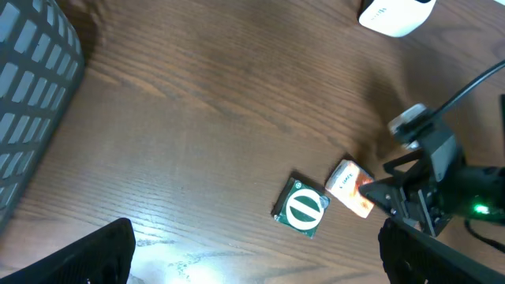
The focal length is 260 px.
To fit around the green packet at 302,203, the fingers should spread 6.6 centimeters.
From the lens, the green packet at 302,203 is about 35.4 centimeters away.
